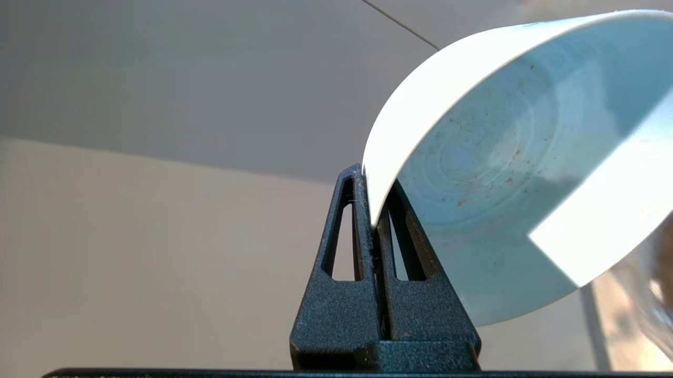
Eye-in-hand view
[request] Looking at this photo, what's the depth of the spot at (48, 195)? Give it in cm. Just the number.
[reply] 16.4
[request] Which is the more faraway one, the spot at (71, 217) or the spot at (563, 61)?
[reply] spot at (71, 217)
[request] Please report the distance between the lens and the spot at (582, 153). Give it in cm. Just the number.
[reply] 15.0
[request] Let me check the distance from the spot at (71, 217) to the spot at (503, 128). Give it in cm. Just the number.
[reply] 21.2
